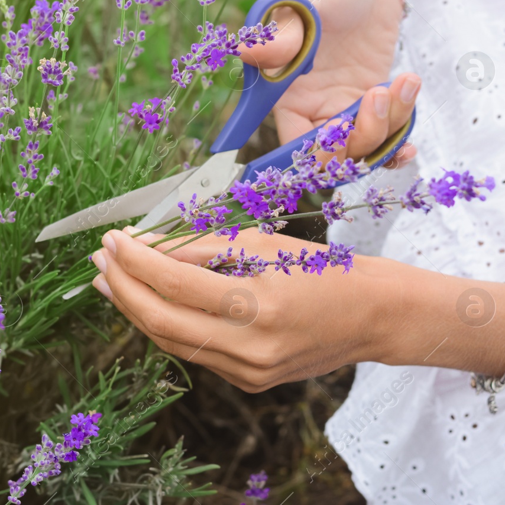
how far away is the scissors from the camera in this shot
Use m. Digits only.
0.487

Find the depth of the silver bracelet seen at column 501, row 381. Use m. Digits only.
0.478

